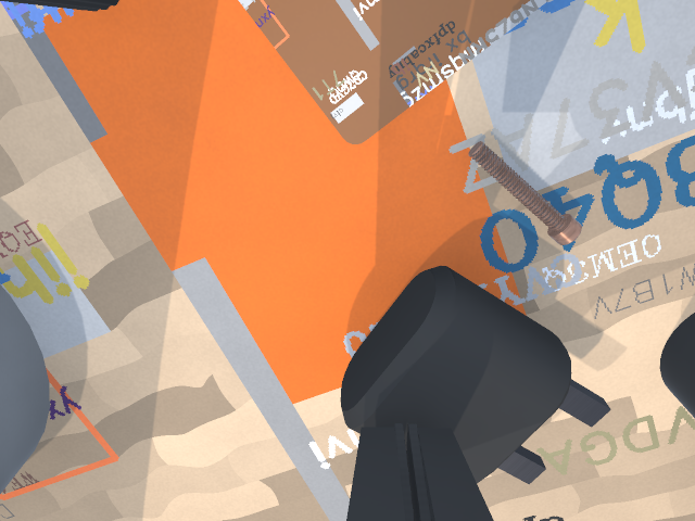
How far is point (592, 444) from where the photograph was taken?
0.455ft

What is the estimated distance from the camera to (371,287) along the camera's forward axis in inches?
4.73

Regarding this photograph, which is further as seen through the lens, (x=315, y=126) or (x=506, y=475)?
(x=506, y=475)

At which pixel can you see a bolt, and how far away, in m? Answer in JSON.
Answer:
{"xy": [527, 195], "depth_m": 0.105}

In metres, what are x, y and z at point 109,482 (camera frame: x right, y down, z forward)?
(-0.070, 0.065, 0.147)

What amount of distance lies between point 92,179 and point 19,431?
6.6 centimetres

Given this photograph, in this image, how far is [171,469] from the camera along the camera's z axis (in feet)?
0.475

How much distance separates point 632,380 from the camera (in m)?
0.130

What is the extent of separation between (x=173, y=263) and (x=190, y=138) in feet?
0.099

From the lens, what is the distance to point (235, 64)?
100 mm

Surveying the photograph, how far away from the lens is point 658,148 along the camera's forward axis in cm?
10.6

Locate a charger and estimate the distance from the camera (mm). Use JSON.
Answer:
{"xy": [465, 373], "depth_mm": 99}

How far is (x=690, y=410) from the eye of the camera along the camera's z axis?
0.119 m

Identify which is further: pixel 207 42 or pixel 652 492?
pixel 652 492

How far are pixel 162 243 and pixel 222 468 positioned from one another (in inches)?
2.76

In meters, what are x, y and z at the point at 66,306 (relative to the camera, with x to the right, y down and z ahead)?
(-0.069, 0.011, 0.124)

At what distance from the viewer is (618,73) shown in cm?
10.0

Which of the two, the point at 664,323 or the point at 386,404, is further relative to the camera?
the point at 664,323

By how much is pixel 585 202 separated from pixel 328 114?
60 mm
